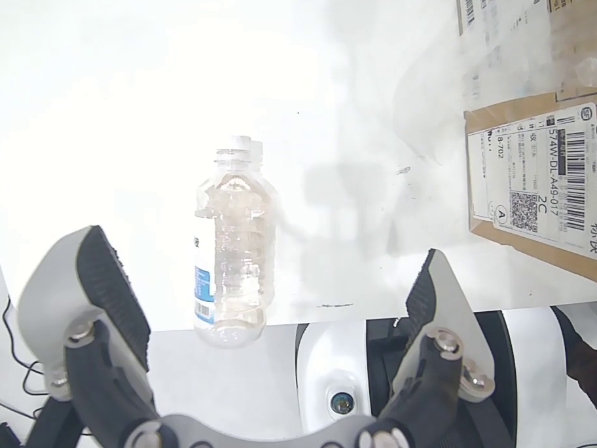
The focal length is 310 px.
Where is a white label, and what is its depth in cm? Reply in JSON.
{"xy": [204, 227], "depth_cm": 25.6}
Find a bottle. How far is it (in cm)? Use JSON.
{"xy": [233, 218], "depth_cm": 26.8}
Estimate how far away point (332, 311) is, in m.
0.318
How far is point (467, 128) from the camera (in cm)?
27.7
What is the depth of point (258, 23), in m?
0.270
